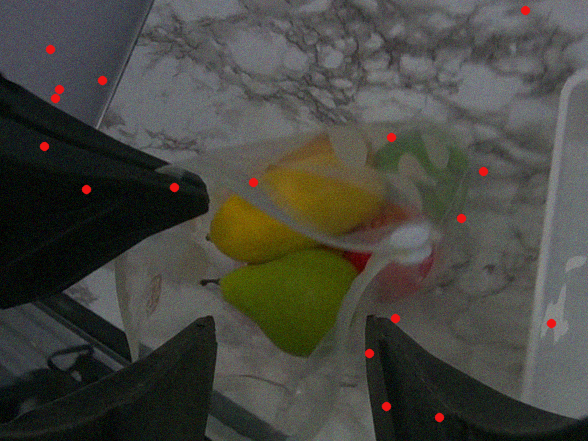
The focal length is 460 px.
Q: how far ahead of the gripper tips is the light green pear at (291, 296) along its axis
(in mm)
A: around 80 mm
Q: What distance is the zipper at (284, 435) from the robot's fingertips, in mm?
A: around 307 mm
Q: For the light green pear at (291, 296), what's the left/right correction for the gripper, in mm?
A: left: 5 mm
